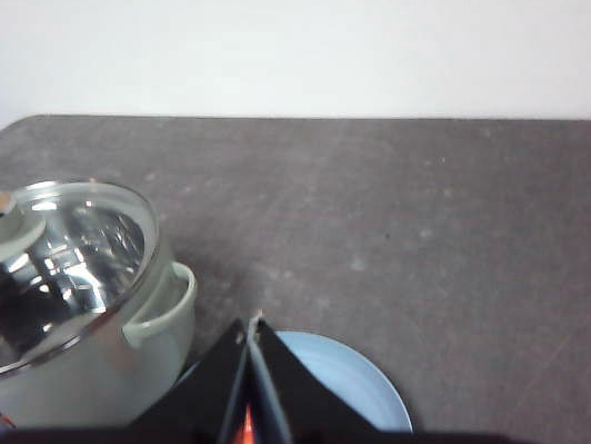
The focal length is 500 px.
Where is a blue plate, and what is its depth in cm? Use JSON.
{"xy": [334, 364], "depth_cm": 42.9}
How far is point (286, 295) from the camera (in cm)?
51.9
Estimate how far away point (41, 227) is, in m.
0.392
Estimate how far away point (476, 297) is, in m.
0.474
